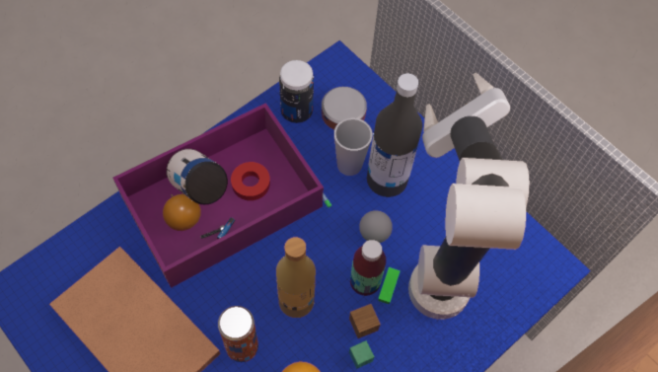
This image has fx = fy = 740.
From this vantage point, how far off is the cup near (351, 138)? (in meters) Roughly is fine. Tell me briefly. Close to 1.3 m.
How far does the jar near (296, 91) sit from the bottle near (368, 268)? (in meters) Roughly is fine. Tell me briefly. Best guess: 0.4 m.
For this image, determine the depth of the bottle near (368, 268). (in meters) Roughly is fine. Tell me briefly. 1.2 m from the camera.
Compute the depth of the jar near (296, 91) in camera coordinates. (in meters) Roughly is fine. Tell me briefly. Around 1.3 m.
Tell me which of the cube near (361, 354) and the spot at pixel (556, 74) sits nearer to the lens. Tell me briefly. The cube near (361, 354) sits closer.
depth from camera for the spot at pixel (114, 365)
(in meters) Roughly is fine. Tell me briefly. Its depth is about 1.2 m.
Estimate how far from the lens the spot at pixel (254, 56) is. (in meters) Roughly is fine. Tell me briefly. Close to 2.3 m.
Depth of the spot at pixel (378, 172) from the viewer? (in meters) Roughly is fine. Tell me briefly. The depth is 1.3 m.
